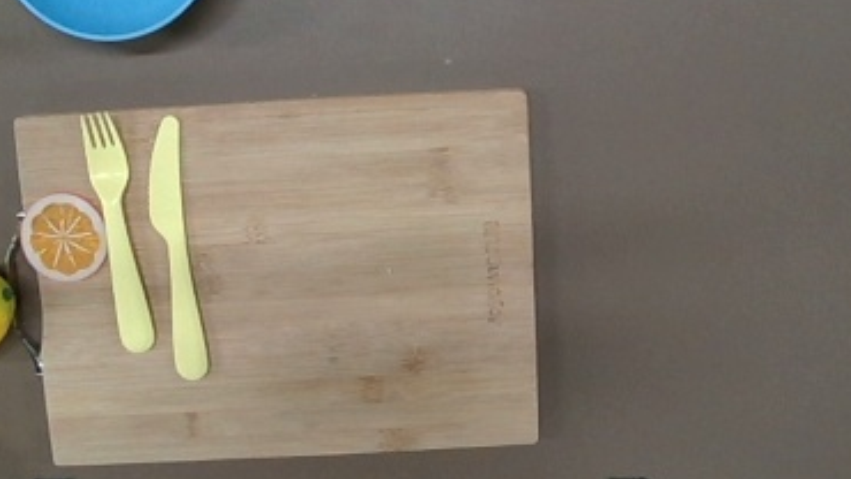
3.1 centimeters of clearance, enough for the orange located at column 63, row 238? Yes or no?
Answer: no
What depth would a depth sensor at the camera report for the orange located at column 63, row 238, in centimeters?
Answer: 57.2 centimeters
